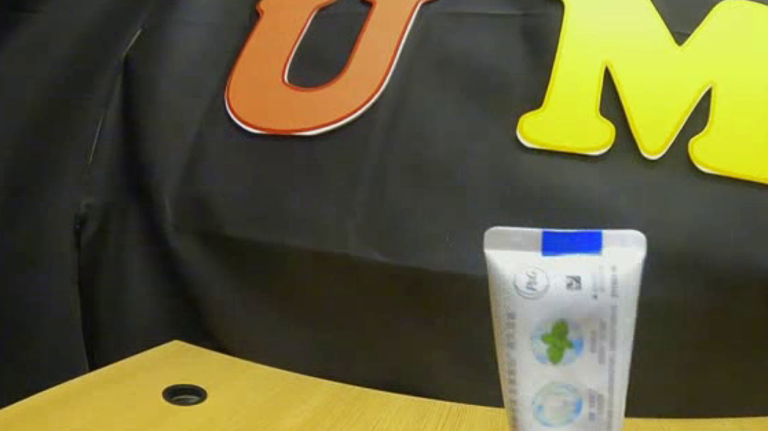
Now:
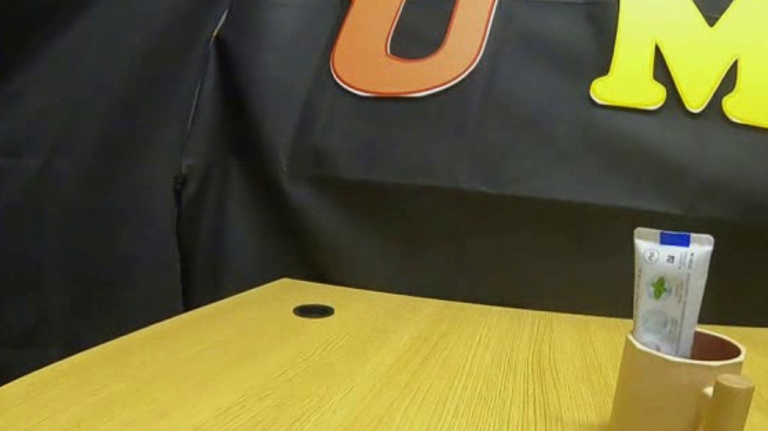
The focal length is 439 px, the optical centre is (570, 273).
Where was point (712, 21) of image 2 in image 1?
[681, 38]
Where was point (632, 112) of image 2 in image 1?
[570, 157]
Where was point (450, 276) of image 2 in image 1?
[344, 358]
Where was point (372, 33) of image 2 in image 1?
[272, 55]
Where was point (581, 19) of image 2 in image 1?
[514, 36]
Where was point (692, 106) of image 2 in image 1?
[650, 150]
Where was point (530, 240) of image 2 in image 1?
[434, 321]
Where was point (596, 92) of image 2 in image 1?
[525, 131]
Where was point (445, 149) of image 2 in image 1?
[334, 203]
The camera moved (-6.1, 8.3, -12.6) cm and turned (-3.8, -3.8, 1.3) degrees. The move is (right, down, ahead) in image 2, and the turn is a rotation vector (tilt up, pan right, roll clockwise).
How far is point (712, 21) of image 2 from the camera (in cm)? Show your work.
Same point in image 1: (681, 38)
Lens distortion: too large to triangulate
Estimated depth ≈ 55.2 cm
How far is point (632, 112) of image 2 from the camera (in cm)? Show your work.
Same point in image 1: (570, 157)
Lens distortion: too large to triangulate
Estimated depth ≈ 57.2 cm
